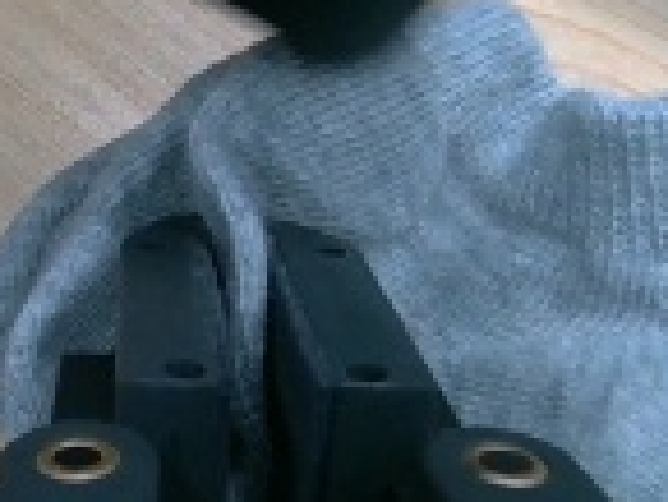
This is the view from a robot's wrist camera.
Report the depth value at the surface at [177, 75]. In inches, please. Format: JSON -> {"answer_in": 5.8}
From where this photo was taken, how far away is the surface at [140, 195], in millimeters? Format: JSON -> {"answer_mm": 95}
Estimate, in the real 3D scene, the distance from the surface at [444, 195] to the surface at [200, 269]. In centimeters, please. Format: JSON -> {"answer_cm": 2.5}
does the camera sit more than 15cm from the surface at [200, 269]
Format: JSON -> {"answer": false}
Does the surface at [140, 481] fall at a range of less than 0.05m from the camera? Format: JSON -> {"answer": false}
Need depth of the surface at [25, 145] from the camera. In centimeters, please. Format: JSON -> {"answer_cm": 13.8}
